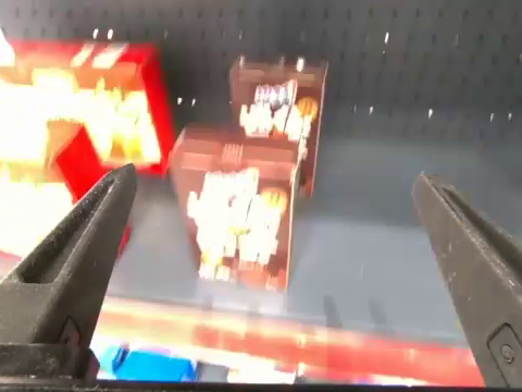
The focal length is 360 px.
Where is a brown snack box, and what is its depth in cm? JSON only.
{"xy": [276, 90], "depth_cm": 34.1}
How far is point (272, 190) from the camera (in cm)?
26.0
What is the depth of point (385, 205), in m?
0.416
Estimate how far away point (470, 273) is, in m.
0.094
